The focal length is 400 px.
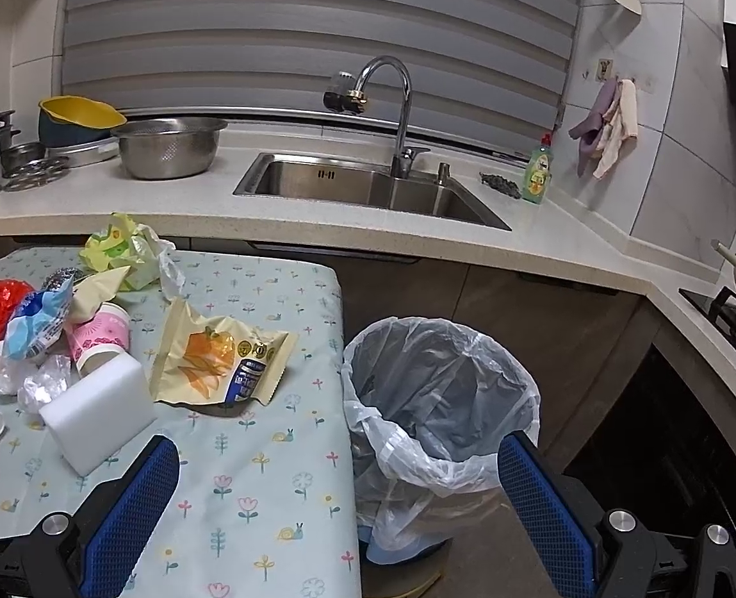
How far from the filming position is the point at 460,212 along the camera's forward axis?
3.253 feet

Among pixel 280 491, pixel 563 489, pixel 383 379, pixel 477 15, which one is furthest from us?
pixel 477 15

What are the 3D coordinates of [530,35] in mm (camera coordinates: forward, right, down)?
(1009, 541, -863)

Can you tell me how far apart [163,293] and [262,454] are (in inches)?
11.22

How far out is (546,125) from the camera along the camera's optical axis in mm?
1187

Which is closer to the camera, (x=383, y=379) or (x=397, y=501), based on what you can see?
(x=397, y=501)

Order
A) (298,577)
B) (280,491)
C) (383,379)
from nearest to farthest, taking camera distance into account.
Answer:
(298,577) < (280,491) < (383,379)

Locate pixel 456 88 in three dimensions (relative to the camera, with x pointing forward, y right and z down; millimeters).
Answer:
(1100, 283, -658)

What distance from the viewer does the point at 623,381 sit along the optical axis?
34.10 inches

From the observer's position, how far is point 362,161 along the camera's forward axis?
1.128 m

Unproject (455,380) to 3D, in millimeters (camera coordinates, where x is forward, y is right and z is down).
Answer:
(570, 130, 118)

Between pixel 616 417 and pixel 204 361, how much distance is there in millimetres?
1002

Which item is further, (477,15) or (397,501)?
(477,15)

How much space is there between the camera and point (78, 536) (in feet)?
0.183

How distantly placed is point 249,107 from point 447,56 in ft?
2.029

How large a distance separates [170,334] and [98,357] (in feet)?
0.295

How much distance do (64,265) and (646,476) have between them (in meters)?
1.313

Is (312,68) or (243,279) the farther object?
(312,68)

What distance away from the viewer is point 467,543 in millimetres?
971

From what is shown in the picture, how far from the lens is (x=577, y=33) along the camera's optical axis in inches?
39.24

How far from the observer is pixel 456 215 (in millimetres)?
1010

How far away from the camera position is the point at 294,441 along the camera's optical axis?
1.116ft

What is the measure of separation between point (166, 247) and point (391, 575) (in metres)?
0.574
